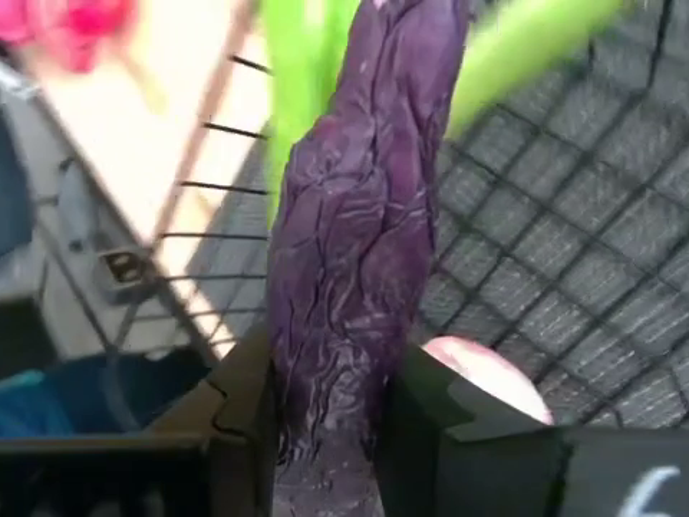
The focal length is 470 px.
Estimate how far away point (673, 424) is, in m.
0.201
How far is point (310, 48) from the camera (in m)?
0.143
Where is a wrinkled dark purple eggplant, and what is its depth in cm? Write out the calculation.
Location: (361, 246)
Opposite edges: (271, 243), (430, 266)
Apparent size = √((430 - 271)² + (266 - 243)²) = 161 px
Real size ≈ 2.6 cm
Depth = focal length · real size / apparent size = 470 · 2.6 / 161 = 7.6 cm
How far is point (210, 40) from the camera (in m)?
0.362
